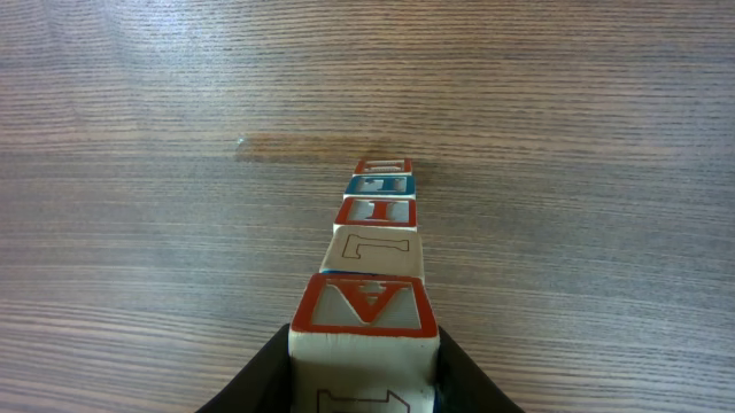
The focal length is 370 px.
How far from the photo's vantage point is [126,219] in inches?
9.66

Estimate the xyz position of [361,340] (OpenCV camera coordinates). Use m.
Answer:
(-0.001, 0.027, 0.075)

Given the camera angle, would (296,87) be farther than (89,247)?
No

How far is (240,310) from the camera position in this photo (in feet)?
0.859

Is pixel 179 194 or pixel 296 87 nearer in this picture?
pixel 296 87

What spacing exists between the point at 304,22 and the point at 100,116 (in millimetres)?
138

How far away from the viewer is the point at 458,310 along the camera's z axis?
0.796 ft

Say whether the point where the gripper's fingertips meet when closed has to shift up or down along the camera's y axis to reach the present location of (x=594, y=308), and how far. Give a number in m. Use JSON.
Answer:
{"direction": "down", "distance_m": 0.029}

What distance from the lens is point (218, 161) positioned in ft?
0.735

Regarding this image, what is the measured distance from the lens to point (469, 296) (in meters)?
0.238

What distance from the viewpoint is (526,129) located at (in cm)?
19.9

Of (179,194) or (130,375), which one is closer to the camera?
(179,194)

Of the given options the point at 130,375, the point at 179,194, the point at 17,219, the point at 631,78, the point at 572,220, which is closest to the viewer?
the point at 631,78

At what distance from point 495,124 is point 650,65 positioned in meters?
0.077

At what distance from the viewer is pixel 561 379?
0.254 meters

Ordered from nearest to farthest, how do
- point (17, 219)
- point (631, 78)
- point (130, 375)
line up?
point (631, 78), point (17, 219), point (130, 375)

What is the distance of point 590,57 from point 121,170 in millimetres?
275

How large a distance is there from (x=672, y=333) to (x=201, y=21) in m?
0.335

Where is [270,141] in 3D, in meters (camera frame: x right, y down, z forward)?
(-0.054, -0.037, 0.216)

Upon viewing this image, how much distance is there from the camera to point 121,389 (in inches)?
12.03

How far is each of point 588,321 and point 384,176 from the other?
16.9cm

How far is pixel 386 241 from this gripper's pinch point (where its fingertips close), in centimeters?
3.5

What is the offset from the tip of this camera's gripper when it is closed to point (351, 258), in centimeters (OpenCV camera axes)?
(-0.3, -1.9, 1.5)

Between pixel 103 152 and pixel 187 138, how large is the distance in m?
0.058

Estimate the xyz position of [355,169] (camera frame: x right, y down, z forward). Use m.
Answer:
(-0.005, -0.021, 0.216)

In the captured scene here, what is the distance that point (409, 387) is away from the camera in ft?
0.253

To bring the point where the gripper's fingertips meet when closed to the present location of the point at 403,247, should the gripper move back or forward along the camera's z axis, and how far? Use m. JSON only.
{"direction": "forward", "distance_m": 0.021}
